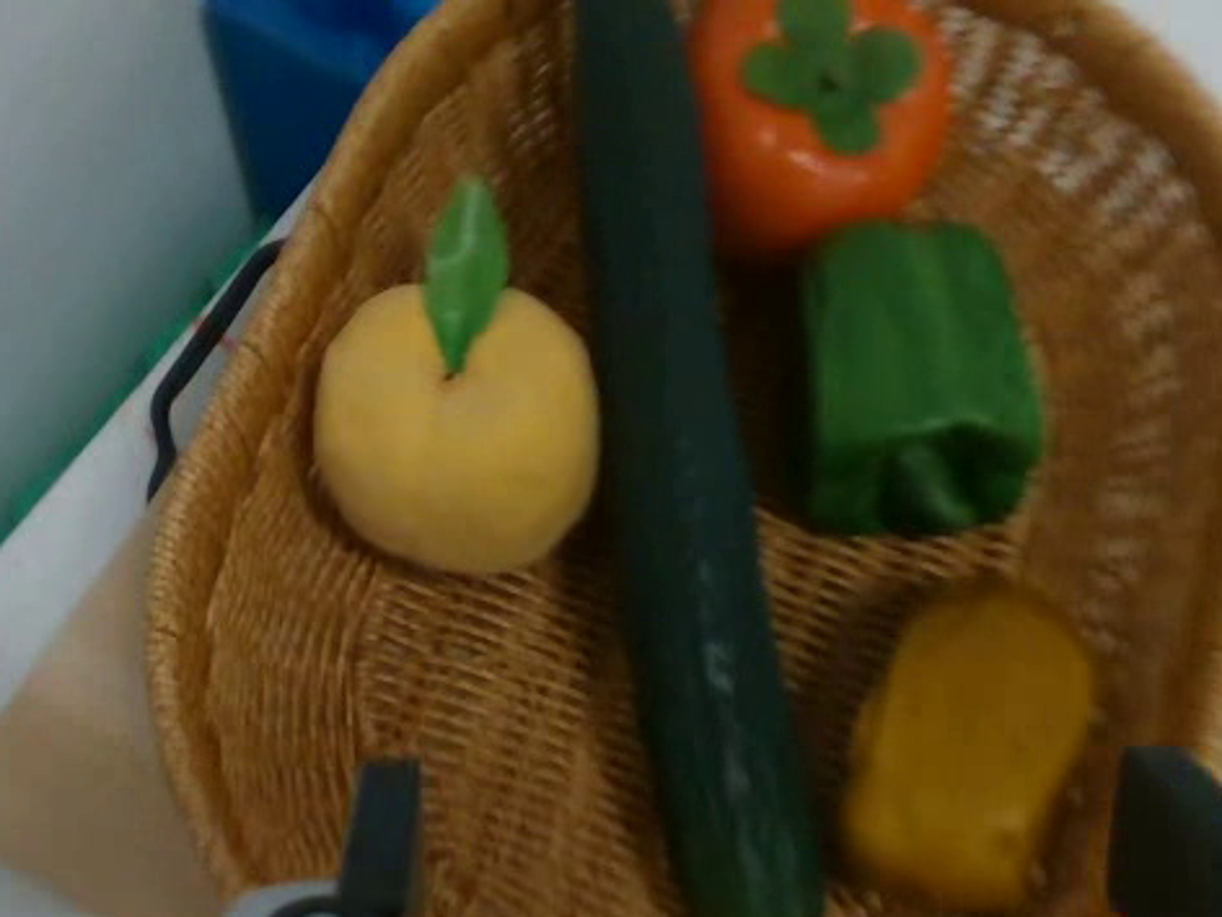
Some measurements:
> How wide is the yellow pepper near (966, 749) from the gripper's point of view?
Best guess: 2.0 inches.
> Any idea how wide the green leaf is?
Around 0.9 inches, I'd say.
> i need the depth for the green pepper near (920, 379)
About 16.4 inches.
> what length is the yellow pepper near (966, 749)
Maybe 3.3 inches.
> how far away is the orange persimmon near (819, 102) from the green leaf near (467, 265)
~4.6 inches
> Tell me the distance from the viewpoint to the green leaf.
Roughly 16.4 inches.
